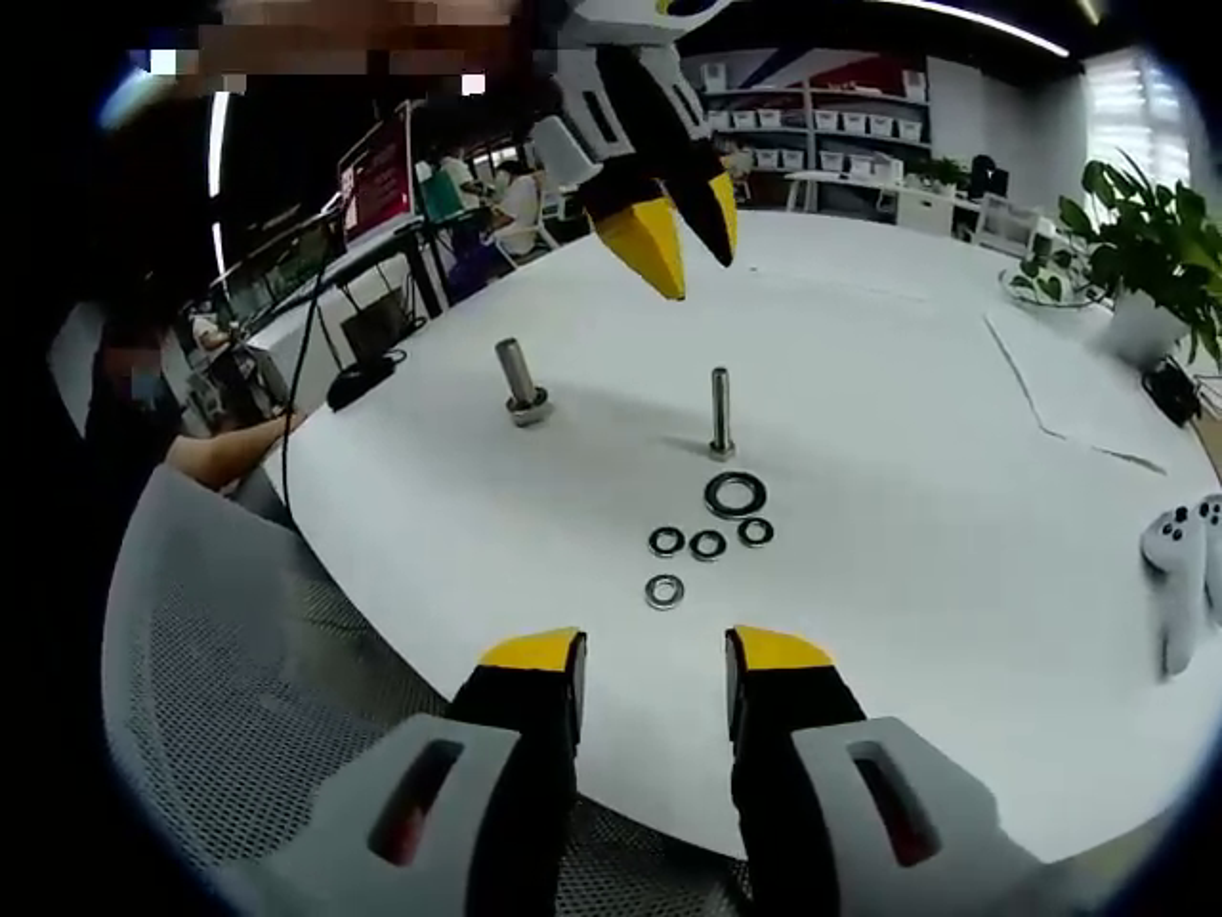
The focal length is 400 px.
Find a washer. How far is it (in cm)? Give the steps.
Pixel: (737, 495)
Edge pixels: (703, 494), (766, 494)
Size in the image = 766 − 703 = 63 px
Actual size ≈ 3.7 cm
Depth = focal length × actual size ÷ size in the image = 400 × 3.7 ÷ 63 = 23.5 cm
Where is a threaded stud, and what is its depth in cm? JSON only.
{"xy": [720, 411], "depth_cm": 23.5}
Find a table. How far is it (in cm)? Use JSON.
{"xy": [917, 575], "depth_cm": 16.5}
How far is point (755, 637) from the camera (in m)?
0.095
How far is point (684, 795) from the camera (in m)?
0.116
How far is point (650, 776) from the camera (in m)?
0.125
